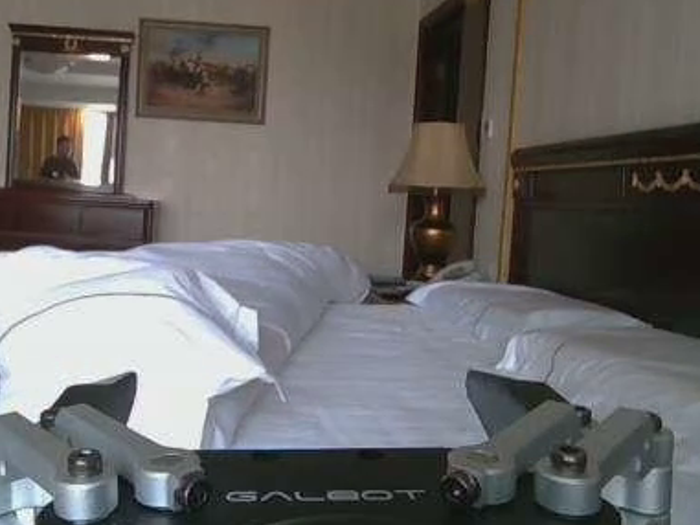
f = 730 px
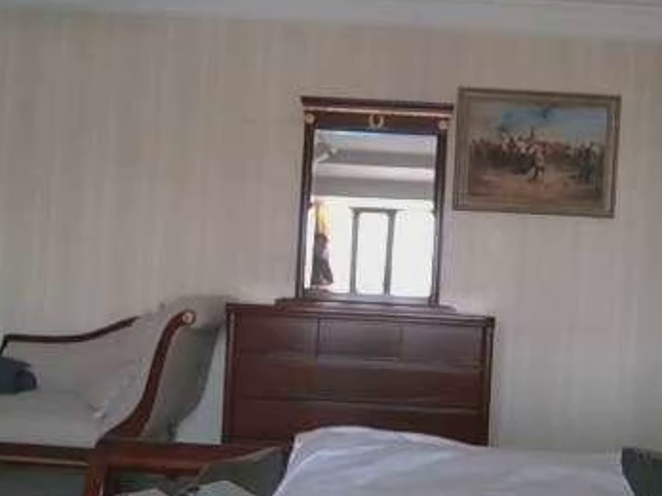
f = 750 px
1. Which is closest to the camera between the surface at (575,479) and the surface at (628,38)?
The surface at (575,479).
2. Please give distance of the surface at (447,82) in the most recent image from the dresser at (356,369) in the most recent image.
1.48 metres.
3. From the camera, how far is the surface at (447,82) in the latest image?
3.66 metres.
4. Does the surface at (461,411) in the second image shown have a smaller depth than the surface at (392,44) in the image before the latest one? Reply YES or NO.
YES.
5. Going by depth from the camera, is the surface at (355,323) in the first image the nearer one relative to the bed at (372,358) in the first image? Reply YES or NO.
NO.
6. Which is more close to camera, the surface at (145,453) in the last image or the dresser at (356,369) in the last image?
The surface at (145,453) in the last image.
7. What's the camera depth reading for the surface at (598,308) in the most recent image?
3.53 metres.
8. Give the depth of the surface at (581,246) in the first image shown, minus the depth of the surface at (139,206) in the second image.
-1.36 metres.
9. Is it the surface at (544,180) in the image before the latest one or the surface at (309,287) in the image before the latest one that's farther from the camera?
The surface at (544,180) in the image before the latest one.
